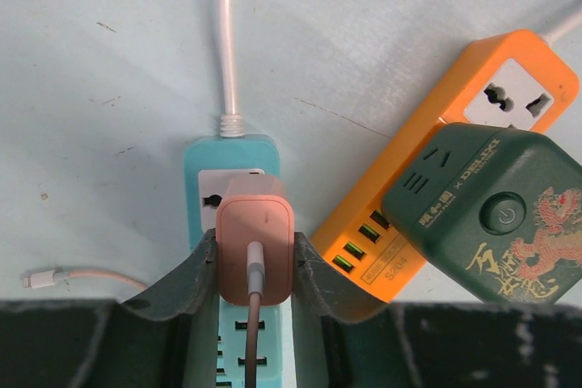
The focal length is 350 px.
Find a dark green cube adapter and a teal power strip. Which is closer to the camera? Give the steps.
Dark green cube adapter: pixel (494, 201), depth ≈ 11.6 cm
Teal power strip: pixel (215, 153), depth ≈ 17.2 cm
Depths: 11.6 < 17.2
Closer to the camera: dark green cube adapter
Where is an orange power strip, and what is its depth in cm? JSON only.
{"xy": [363, 246], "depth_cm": 18.4}
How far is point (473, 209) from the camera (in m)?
0.118
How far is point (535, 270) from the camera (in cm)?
12.2
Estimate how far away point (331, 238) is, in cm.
18.9
